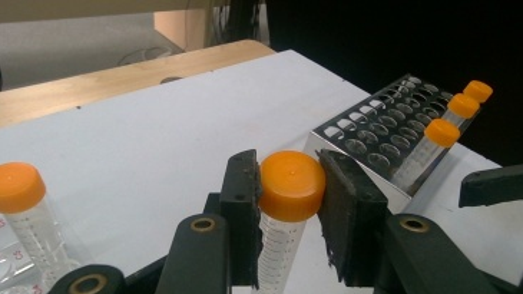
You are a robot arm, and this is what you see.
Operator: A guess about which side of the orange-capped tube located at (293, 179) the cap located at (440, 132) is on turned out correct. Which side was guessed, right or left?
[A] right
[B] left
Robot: [A] right
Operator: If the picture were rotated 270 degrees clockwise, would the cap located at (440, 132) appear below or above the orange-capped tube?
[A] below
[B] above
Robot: [B] above
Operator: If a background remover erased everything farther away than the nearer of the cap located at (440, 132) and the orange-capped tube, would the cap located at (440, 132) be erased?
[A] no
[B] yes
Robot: [B] yes
